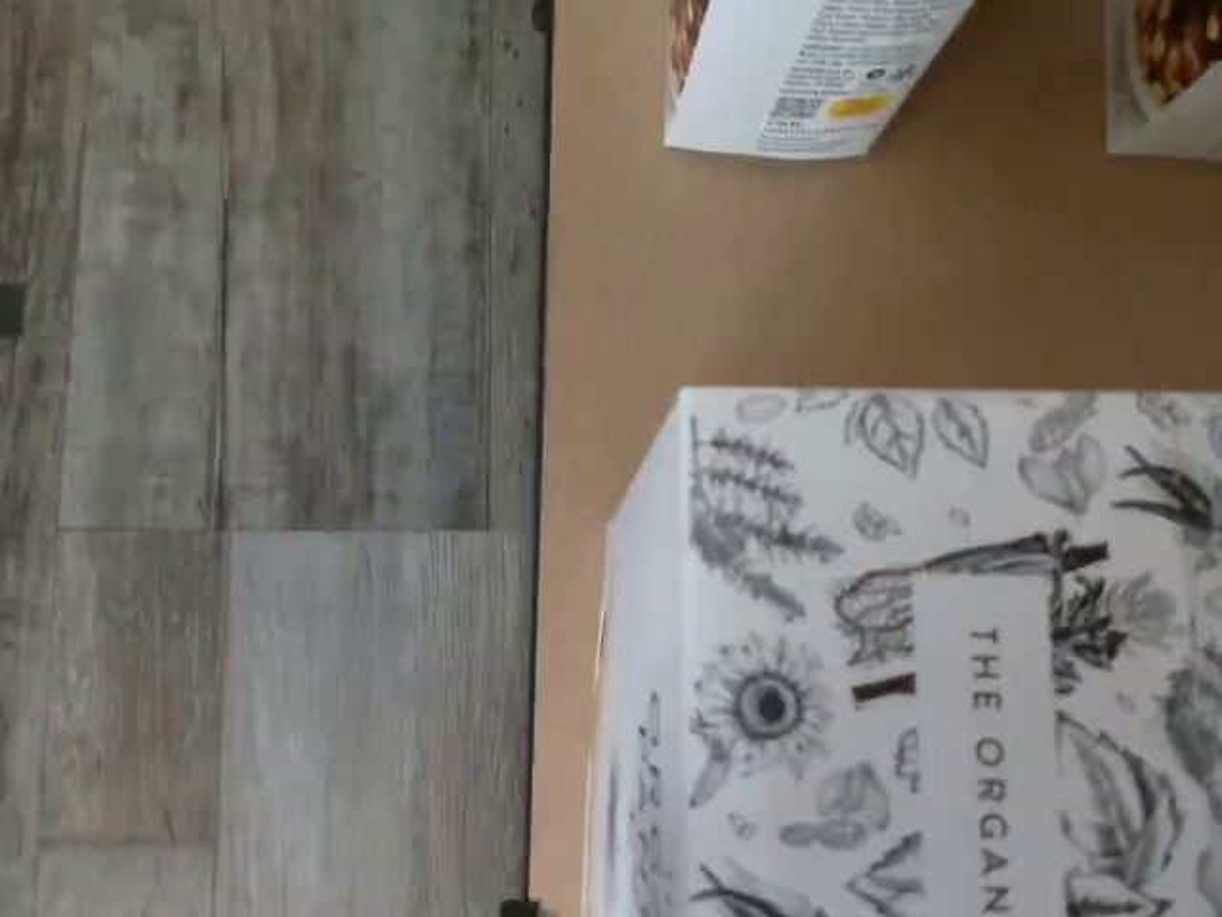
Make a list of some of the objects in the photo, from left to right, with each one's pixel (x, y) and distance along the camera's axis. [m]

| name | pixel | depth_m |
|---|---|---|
| white food carton | [772, 79] | 0.275 |
| white food carton | [863, 652] | 0.124 |
| white food carton | [1163, 56] | 0.300 |

